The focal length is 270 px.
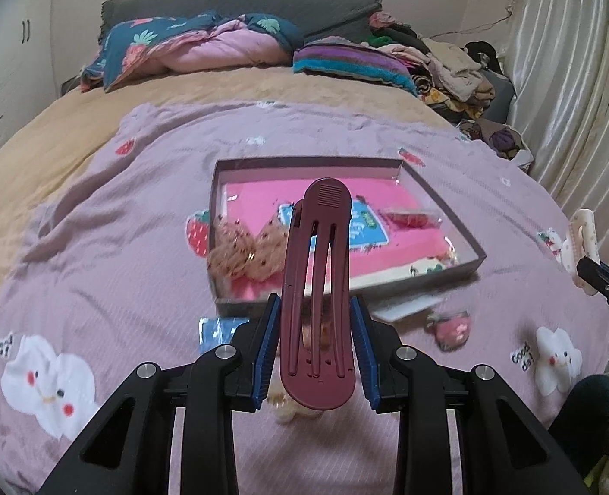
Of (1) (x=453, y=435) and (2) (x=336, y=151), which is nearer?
(1) (x=453, y=435)

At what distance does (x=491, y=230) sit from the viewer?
0.36 meters

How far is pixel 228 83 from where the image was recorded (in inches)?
31.21

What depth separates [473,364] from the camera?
213 millimetres

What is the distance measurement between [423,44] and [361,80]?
960 mm

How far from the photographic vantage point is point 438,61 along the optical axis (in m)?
1.31

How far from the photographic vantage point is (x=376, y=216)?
0.35m

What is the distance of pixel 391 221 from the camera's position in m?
0.34

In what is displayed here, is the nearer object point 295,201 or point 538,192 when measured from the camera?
point 295,201

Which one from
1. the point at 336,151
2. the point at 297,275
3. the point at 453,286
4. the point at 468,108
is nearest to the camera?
the point at 297,275

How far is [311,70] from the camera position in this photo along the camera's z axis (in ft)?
3.25

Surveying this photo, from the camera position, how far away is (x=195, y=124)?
475mm

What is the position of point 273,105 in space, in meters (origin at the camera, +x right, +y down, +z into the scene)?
(-0.079, -0.344, 0.580)

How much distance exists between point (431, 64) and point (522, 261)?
1.66m

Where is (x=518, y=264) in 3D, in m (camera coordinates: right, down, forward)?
(0.333, 0.030, 0.315)

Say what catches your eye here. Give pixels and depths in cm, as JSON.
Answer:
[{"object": "pink strawberry charm", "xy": [453, 330], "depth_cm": 21.4}, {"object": "blue packet", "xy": [215, 330], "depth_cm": 19.2}, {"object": "shallow tray", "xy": [237, 304], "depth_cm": 19.9}, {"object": "maroon hair clip", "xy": [317, 300], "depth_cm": 11.8}]

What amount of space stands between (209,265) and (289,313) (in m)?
0.13

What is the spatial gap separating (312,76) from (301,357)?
1169 mm
